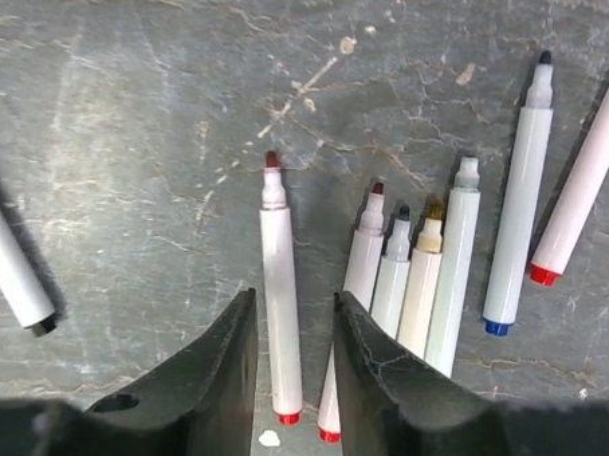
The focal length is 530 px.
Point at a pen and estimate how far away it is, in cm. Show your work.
Pixel: (535, 117)
Edges: (496, 334), (548, 52)
Size in pixels = sqrt((548 - 496)^2 + (334 - 52)^2) = 287 px
Actual size ≈ 8.6 cm
Distance from the camera = focal length * actual size / size in pixels = 530 * 8.6 / 287 = 15.9 cm
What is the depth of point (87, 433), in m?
0.04
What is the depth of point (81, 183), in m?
0.16
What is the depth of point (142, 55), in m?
0.15
